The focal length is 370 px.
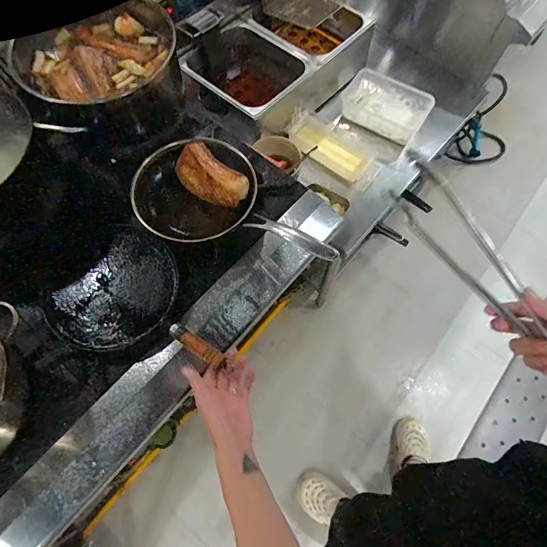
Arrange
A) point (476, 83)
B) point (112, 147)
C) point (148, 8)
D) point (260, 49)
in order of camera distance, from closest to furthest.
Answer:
point (112, 147) → point (148, 8) → point (260, 49) → point (476, 83)

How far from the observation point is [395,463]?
1.278 metres

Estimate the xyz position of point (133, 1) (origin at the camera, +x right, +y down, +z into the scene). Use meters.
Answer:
(-0.297, -0.579, 0.791)

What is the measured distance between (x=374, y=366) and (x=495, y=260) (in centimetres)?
104.5

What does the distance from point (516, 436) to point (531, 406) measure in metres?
0.119

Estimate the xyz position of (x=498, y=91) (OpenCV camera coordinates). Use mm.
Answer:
(879, -710, 1453)

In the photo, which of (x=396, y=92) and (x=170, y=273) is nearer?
(x=170, y=273)

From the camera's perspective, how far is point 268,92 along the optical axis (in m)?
1.203

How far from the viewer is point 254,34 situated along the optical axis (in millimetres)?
1118

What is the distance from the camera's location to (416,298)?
1.443 metres

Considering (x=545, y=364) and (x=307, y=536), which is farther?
(x=307, y=536)

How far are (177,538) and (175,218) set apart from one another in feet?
3.578

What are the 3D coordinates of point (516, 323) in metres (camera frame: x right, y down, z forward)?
(0.300, 0.062, 0.459)

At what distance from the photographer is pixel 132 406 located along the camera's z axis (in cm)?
64.5

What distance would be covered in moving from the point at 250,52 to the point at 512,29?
2.472 ft

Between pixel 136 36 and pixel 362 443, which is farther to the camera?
pixel 362 443

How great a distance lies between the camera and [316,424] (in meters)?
1.337

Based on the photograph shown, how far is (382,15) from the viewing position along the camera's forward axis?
1416 mm

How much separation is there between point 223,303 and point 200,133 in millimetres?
427

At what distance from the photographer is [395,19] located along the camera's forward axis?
54.82 inches

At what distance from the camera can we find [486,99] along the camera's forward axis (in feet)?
4.931

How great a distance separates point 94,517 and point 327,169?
1.246m

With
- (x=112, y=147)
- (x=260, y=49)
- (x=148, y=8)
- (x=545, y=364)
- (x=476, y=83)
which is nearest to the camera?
(x=545, y=364)
